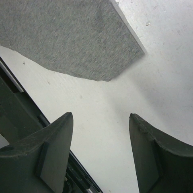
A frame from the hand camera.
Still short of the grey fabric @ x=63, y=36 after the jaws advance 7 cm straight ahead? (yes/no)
yes

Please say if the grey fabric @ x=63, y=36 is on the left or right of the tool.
left

